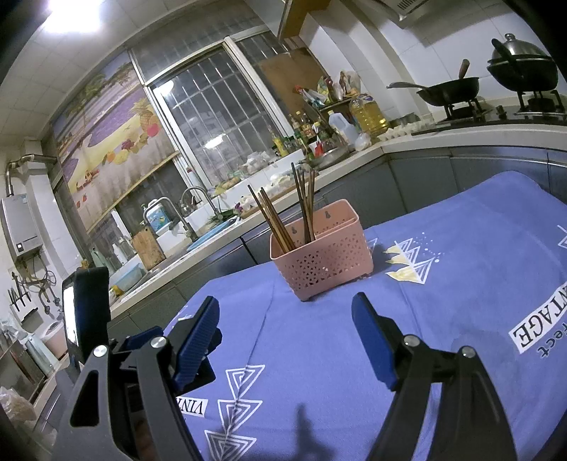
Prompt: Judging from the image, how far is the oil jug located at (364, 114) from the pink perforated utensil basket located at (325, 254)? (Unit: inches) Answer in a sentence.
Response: The 3D distance between the oil jug located at (364, 114) and the pink perforated utensil basket located at (325, 254) comes to 40.5 in.

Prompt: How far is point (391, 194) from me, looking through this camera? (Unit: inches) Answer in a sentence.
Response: The depth of point (391, 194) is 37.0 in.

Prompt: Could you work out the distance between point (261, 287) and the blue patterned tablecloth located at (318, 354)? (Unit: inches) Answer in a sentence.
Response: From point (261, 287) to the blue patterned tablecloth located at (318, 354) it is 11.2 in.

